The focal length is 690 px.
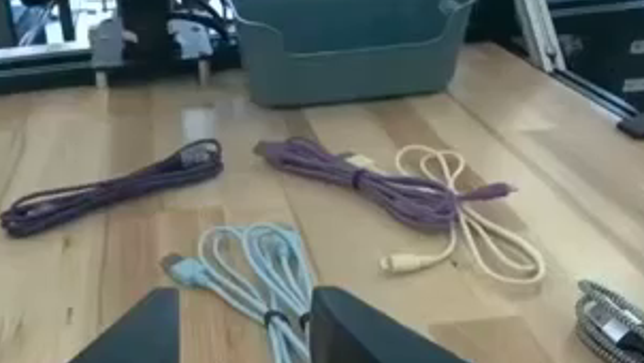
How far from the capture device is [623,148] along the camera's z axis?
21.32 inches

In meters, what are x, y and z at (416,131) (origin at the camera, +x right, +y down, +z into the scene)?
(0.071, -0.039, 0.574)

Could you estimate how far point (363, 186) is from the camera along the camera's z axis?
47.4 cm

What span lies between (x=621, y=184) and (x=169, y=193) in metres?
0.298

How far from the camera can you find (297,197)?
1.569 feet

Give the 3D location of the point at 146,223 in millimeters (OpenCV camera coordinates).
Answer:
(-117, 28, 445)

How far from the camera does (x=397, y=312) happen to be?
1.195ft

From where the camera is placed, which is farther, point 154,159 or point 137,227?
point 154,159

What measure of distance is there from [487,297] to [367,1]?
16.33 inches

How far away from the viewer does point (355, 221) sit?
44.8 cm

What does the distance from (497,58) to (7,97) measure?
50.2 cm

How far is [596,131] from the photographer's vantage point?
571 millimetres

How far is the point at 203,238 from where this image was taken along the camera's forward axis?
0.425m

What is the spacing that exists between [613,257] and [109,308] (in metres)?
0.276

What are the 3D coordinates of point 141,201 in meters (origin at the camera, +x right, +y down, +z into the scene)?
(-0.127, 0.014, 0.473)

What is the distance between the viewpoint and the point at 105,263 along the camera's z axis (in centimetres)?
40.2

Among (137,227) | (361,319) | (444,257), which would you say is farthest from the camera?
(137,227)

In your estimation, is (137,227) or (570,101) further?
(570,101)

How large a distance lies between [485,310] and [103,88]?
0.479 m

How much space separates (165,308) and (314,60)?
1.727 ft

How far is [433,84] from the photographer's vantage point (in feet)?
2.115

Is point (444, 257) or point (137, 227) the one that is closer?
point (444, 257)

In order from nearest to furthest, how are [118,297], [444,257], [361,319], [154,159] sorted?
1. [361,319]
2. [118,297]
3. [444,257]
4. [154,159]
